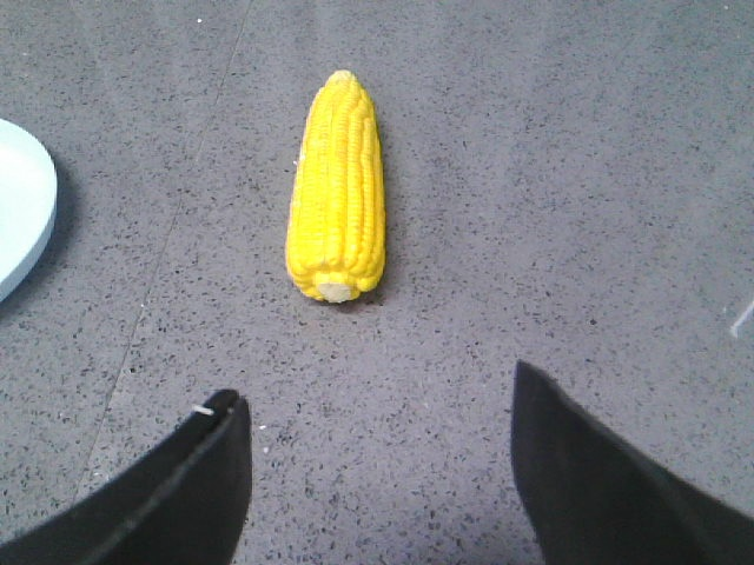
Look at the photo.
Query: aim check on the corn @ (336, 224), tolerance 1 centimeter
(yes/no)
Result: No
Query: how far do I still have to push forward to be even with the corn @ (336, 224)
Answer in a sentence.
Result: Measured along the approach axis, the fingertips are short of the corn @ (336, 224) by 17.6 centimeters.
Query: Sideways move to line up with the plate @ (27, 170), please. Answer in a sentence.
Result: The lateral offset of the plate @ (27, 170) from the gripper fingertips is 21.0 centimeters left.
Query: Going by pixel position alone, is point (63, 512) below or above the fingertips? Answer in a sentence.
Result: In the photo, point (63, 512) is below the fingertips.
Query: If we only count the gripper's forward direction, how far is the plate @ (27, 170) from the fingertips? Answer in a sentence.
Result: The along-axis distance from the fingertips to the plate @ (27, 170) works out to 24.6 centimeters.
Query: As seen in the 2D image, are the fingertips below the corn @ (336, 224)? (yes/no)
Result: Yes.
